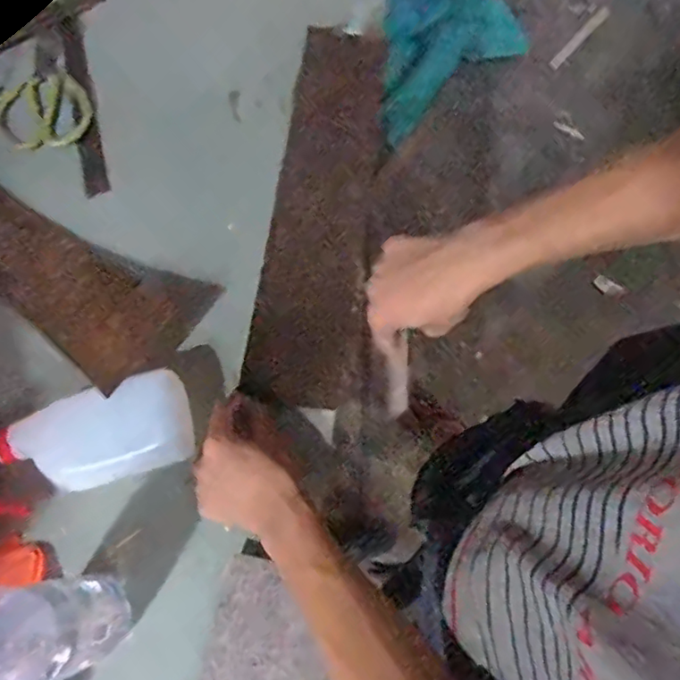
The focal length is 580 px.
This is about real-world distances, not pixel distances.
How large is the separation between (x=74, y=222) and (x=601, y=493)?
563 mm

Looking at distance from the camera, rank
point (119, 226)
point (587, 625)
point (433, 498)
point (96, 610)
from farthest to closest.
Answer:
point (119, 226)
point (433, 498)
point (96, 610)
point (587, 625)

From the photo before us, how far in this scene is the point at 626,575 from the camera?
0.256 metres

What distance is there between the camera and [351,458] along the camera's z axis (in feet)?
1.789

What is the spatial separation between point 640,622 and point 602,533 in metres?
0.050

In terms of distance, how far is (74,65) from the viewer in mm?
658

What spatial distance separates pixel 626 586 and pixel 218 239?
52.0cm

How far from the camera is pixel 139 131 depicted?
0.660 meters

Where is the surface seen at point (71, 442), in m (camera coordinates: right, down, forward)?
(-0.251, 0.096, 0.536)

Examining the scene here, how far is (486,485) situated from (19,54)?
0.689m

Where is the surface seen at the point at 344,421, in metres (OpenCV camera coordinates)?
(0.004, 0.079, 0.556)

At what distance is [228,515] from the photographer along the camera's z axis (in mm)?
474

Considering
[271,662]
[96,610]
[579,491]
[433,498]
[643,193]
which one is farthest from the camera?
[433,498]

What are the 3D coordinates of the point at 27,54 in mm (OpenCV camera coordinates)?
(-357, -326, 657)

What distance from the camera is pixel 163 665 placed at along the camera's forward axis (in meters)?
0.690

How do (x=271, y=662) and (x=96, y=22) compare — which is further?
(x=96, y=22)

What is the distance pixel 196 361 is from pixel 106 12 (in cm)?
44.6

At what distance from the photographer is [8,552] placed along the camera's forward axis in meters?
0.508

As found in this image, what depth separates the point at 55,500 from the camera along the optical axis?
0.541 m

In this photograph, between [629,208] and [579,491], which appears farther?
[629,208]

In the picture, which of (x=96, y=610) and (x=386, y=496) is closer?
(x=96, y=610)

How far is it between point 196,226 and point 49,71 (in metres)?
0.248

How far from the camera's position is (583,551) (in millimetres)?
292
